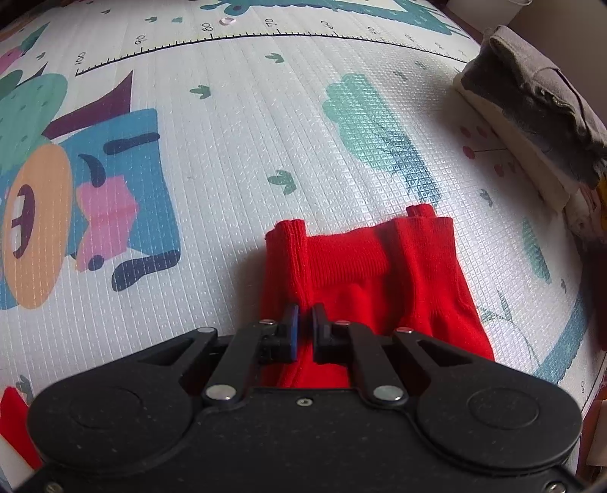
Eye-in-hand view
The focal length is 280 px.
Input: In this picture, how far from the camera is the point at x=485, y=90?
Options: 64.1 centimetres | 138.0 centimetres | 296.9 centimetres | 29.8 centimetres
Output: 29.8 centimetres
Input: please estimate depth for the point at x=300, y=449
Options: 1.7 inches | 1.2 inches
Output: 1.7 inches
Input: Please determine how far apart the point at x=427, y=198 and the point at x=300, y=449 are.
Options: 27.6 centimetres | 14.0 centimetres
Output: 27.6 centimetres
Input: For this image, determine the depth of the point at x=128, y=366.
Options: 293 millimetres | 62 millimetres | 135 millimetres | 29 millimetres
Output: 62 millimetres
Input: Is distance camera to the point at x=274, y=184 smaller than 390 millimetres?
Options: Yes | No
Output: Yes
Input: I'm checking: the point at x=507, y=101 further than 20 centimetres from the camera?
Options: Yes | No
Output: Yes
